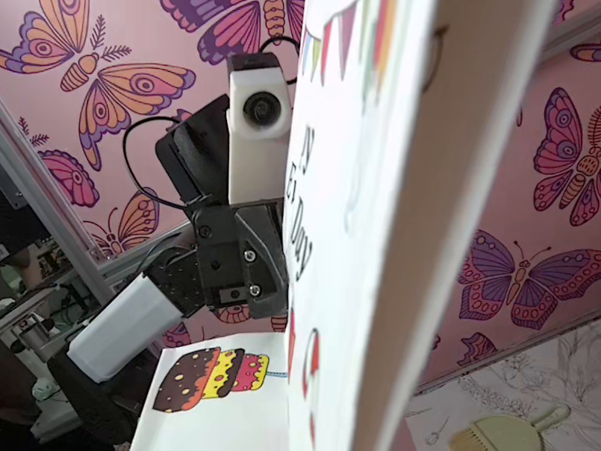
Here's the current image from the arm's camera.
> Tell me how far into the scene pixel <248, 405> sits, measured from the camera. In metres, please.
0.187 metres or so.
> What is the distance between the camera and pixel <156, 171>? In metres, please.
Maybe 0.792 metres.
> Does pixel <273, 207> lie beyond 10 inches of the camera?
Yes
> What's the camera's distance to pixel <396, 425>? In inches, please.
I'd say 2.9 inches.
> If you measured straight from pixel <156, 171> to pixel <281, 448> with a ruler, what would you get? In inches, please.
Just about 26.9 inches.
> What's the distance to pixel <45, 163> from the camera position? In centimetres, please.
Somewhere near 79.3 centimetres.
